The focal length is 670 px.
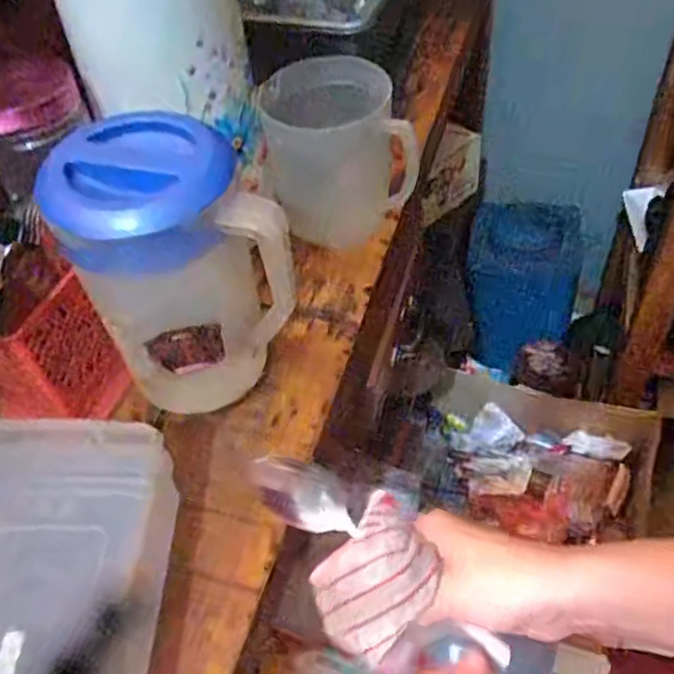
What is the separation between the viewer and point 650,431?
1261 millimetres

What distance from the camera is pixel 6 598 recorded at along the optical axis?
0.474m

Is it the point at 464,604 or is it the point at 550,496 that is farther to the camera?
the point at 550,496

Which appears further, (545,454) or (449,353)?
(449,353)

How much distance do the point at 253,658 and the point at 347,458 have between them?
310mm

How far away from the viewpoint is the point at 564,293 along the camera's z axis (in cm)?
154.8

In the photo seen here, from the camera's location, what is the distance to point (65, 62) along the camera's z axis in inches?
21.95

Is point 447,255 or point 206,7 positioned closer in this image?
point 206,7

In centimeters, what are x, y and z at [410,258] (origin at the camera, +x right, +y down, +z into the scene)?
(16.2, -17.2, 147.1)

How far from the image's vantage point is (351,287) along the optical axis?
68.4 cm

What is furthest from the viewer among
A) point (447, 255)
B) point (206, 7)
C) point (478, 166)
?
point (447, 255)

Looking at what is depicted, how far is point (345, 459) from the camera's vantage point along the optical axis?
981 mm

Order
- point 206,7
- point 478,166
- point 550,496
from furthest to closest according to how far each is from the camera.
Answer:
point 478,166 > point 550,496 > point 206,7

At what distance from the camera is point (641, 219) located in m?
1.247

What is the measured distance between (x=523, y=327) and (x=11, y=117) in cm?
125.6

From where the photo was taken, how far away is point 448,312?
1.538 meters

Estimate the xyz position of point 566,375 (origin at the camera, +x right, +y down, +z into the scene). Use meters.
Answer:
(0.539, 0.090, 1.576)

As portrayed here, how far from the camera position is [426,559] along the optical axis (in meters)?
0.347

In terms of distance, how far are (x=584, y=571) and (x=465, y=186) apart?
111.8 centimetres

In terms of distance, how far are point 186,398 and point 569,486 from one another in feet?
2.936

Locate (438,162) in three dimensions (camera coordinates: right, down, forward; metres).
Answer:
(0.199, -0.343, 1.318)

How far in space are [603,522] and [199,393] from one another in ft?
2.949

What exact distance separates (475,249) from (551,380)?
14.69 inches
